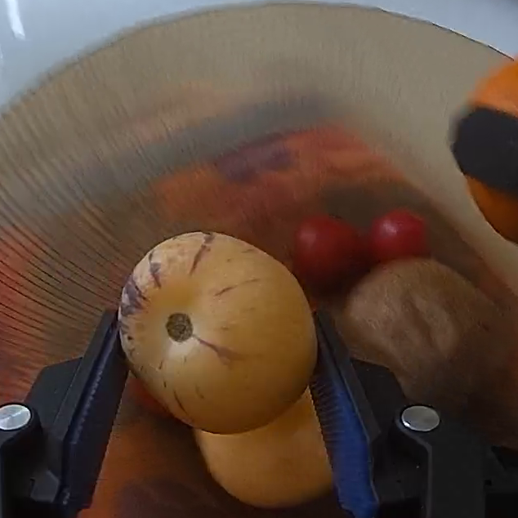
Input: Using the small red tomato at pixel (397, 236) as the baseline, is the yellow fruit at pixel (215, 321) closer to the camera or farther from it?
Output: Closer
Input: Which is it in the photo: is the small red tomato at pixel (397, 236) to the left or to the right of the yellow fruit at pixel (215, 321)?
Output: Right
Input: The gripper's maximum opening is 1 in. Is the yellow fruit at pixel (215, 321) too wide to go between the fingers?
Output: Yes
